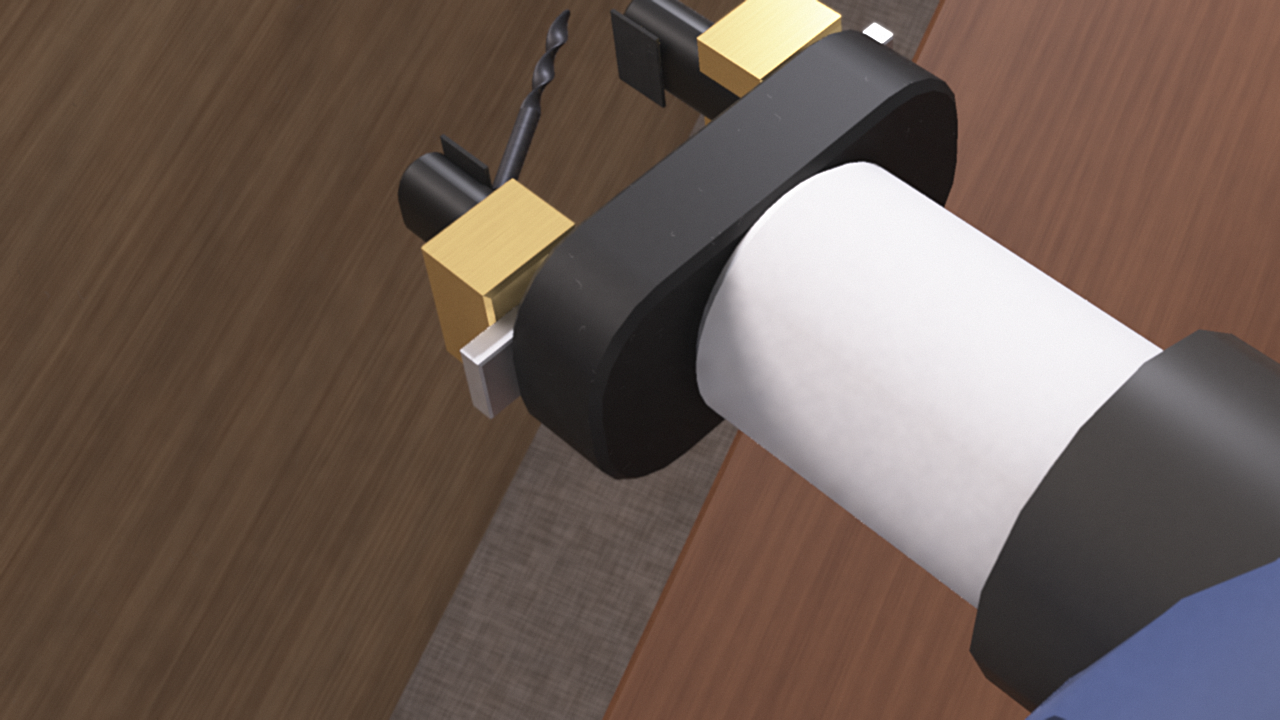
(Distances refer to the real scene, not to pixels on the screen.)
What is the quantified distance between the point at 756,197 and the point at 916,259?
0.034 metres

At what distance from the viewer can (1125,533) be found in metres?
0.362

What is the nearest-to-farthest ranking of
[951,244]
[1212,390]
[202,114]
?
[1212,390]
[951,244]
[202,114]

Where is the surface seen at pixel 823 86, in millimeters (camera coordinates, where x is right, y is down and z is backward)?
(35, -53, -436)

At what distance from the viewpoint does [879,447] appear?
397 mm

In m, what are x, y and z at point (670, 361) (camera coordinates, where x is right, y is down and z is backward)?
(0.006, 0.000, -0.424)

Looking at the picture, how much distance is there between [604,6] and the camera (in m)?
1.326

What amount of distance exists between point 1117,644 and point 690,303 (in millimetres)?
103

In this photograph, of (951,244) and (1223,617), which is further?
(951,244)

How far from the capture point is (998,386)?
1.270 ft

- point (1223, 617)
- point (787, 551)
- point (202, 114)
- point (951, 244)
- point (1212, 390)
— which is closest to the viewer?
point (1223, 617)

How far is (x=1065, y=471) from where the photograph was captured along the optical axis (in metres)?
0.369

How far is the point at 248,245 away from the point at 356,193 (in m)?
0.112

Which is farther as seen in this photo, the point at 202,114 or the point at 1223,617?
the point at 202,114

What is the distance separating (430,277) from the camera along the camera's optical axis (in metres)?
0.439

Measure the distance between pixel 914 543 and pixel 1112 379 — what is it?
4.6 centimetres

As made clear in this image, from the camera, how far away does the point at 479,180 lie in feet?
1.502

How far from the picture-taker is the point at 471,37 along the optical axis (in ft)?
3.633

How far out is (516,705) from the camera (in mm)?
1506

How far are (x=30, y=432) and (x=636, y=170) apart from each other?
0.826m

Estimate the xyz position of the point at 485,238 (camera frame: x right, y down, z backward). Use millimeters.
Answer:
(-30, -23, -433)
